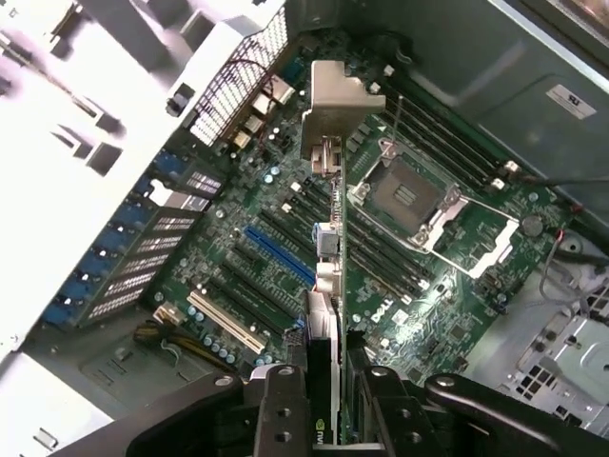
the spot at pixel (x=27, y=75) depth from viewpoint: 370 millimetres
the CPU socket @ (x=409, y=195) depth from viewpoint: 355 millimetres
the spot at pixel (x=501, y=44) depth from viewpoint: 244 millimetres
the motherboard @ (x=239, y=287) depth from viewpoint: 360 millimetres
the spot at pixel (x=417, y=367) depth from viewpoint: 359 millimetres
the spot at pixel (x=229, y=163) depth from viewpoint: 355 millimetres
